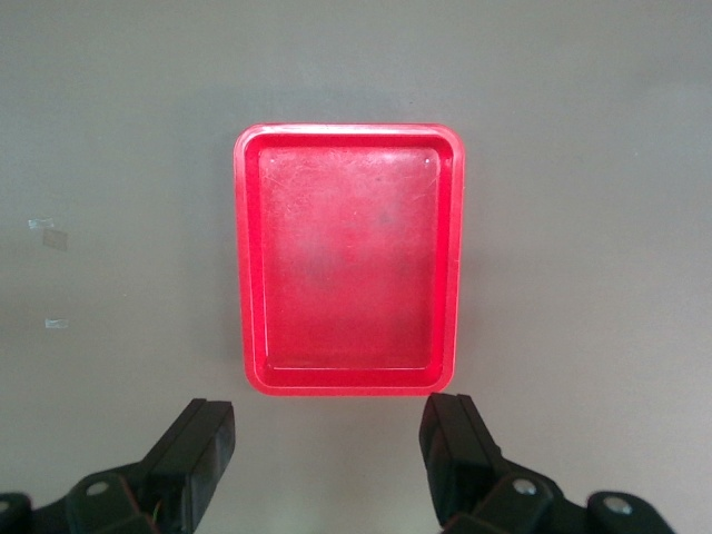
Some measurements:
10 cm wide hole, the red tray pass or not -> No.
Tell me the distance from the camera to the red tray. Report lengths in centimetres. No need to be exact. Digits only. -> 53
